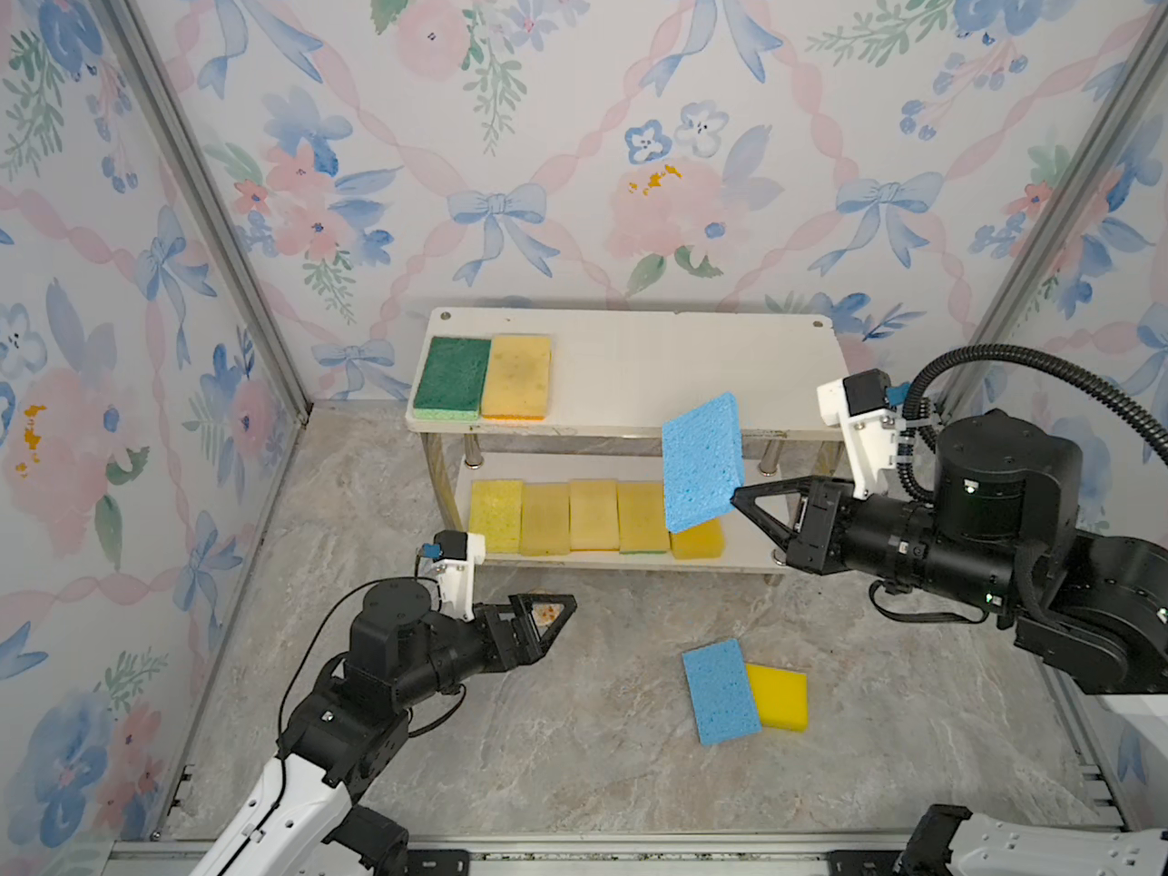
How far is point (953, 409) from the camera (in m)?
1.24
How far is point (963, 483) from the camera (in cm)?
38.4
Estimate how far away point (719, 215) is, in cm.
99.0
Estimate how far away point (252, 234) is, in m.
1.01
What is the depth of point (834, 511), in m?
0.46
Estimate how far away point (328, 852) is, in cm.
63.8
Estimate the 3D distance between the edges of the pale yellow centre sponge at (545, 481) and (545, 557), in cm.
11.9
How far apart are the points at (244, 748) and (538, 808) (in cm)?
38.0
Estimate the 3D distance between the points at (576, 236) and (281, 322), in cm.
51.3
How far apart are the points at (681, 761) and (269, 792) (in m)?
0.51
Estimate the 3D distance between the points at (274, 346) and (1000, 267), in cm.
117.3
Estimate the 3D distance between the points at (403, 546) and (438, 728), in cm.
42.2
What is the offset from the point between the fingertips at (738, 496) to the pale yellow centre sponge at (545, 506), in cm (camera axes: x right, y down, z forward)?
-18.5, 2.7, 43.2
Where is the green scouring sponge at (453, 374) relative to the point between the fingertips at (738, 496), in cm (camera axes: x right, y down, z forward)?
-27.2, -12.9, 19.0
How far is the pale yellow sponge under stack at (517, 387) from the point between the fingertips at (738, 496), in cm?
29.3
